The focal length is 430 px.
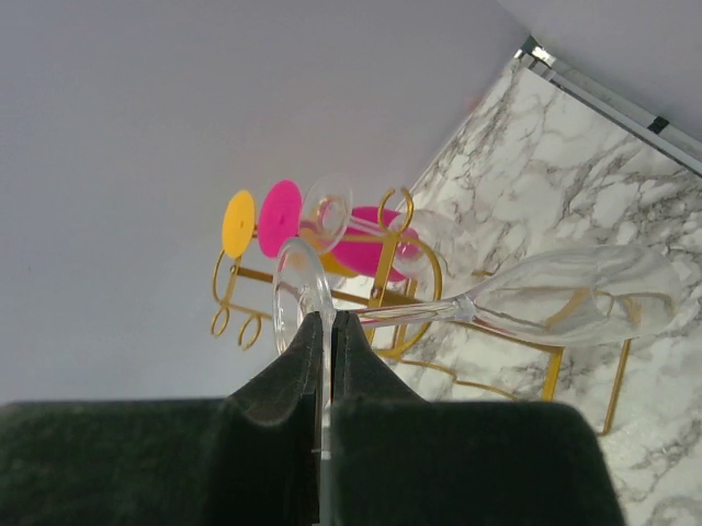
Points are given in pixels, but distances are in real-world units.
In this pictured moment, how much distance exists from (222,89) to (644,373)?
1.909 ft

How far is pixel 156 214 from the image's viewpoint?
62.0cm

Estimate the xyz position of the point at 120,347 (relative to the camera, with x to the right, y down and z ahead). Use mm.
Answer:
(-430, 150, 783)

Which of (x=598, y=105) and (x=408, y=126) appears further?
(x=408, y=126)

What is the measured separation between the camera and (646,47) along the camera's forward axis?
1.355 ft

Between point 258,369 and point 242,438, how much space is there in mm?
1009

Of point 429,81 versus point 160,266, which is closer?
point 429,81

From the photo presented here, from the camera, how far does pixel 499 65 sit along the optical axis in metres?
0.655

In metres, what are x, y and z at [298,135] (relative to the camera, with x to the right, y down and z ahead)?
(-0.080, -0.188, 0.616)

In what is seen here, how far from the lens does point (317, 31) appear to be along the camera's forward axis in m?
0.527

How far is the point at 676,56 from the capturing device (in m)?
0.389

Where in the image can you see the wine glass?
[581,289]

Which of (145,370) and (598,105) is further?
(145,370)

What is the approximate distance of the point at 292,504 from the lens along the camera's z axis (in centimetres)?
6.2

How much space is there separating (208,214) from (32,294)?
0.288 m

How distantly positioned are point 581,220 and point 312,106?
1.254ft

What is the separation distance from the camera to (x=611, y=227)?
49.6cm

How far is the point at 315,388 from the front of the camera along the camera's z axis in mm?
83
